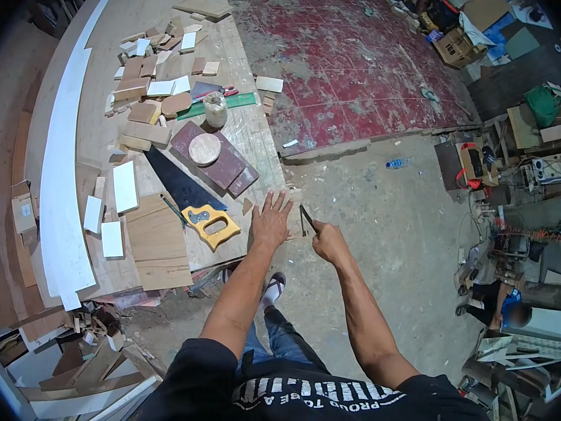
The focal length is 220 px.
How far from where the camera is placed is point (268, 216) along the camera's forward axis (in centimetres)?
54.5

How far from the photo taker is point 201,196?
579 millimetres

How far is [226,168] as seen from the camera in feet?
1.87

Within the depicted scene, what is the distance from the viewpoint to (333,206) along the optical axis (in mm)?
1413

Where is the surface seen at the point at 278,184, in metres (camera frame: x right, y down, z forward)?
(-0.005, -0.076, 0.630)

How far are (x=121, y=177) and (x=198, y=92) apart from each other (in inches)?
14.21

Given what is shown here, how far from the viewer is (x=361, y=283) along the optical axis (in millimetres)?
386

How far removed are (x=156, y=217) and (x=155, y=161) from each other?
17.0cm

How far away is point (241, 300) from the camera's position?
12.81 inches

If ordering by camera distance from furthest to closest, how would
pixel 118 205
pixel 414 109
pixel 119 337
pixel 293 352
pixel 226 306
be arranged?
1. pixel 414 109
2. pixel 119 337
3. pixel 293 352
4. pixel 118 205
5. pixel 226 306

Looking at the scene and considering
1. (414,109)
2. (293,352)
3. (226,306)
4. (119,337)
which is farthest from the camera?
(414,109)

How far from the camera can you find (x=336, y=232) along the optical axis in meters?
0.47

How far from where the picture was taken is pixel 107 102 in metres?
0.51

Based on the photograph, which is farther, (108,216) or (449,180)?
(449,180)

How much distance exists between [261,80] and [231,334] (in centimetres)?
147.9

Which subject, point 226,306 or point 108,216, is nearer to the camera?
point 226,306

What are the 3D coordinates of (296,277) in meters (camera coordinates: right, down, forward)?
(0.099, 0.429, 1.342)

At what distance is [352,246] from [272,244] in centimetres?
111.4

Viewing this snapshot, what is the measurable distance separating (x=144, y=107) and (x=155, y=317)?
50.81 inches

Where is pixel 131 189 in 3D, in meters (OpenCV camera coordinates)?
(-0.439, -0.066, 0.525)

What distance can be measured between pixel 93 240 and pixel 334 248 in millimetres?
727

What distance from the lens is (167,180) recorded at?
566 millimetres

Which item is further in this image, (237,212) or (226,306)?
(237,212)
